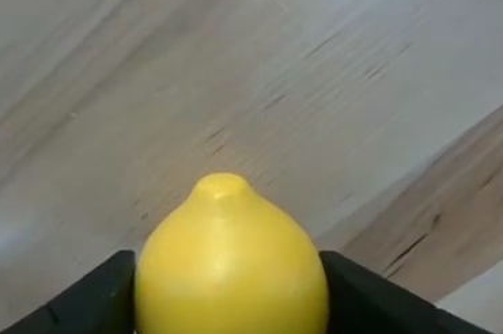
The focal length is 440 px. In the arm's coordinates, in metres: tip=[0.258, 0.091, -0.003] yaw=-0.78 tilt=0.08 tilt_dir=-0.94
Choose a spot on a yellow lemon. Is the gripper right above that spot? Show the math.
Yellow lemon: pixel (230, 295)
Spot straight below the gripper: (235, 274)
Error right in the picture ≈ -0.005 m
Error up in the picture ≈ 0.011 m (measured parallel to the ground, though from here the point appears below the landing spot)
Picture right, in the arm's axes = (cos(yaw), sin(yaw)) = (cos(-0.78), sin(-0.78)) = (0.711, -0.703)
Picture up, in the arm's axes = (-sin(yaw), cos(yaw)) = (0.703, 0.711)
Move = error right · picture right + error up · picture up = -0.005 · (0.711, -0.703) + 0.011 · (0.703, 0.711) = (0.004, 0.011) m
New position = tip + move = (0.258, 0.091) + (0.004, 0.011) = (0.262, 0.102) m
Distance to move = √(0.004² + 0.011²) = 0.012 m
Lined up (within 0.02 m)? 0.012 < 0.02, so yes
